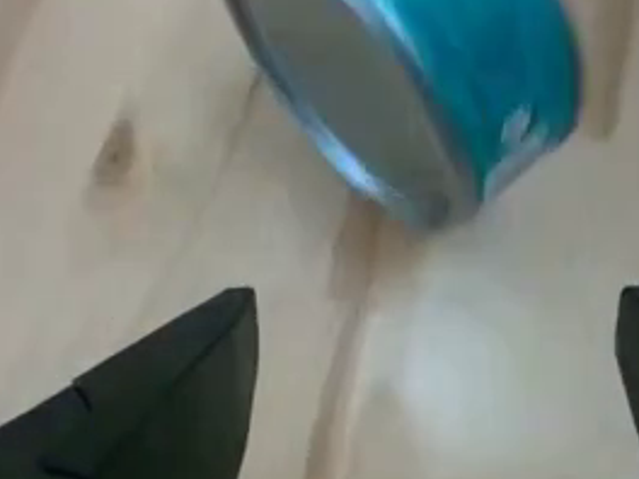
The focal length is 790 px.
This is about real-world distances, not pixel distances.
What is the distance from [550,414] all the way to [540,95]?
0.090 metres

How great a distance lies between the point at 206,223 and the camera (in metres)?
0.199

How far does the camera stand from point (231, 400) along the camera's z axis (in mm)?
93

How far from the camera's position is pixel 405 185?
0.592 ft

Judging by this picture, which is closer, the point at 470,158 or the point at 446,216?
the point at 470,158

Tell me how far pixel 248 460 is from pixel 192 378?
11.3cm

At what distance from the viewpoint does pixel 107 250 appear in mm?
196

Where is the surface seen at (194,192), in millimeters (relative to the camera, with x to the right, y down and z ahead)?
(-31, -12, 201)

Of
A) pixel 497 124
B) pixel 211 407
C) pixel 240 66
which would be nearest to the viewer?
pixel 211 407

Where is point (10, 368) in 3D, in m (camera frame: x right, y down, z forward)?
(-0.071, 0.030, 0.188)

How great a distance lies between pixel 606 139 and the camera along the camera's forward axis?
0.696ft

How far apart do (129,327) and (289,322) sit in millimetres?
38

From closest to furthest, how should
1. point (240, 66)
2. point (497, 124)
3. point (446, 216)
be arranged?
point (497, 124), point (446, 216), point (240, 66)

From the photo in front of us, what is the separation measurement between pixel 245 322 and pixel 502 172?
69 mm

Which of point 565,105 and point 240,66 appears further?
point 240,66

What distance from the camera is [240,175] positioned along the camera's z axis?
20.3 centimetres

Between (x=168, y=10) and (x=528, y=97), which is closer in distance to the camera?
(x=528, y=97)

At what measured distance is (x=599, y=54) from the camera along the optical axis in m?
0.218

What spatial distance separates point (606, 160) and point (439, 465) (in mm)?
93

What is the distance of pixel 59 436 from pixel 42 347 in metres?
0.130

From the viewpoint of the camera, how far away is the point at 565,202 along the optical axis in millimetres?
207

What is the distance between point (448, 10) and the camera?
0.127 meters

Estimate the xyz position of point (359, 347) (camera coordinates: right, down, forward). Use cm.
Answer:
(1.0, 2.6, 19.5)
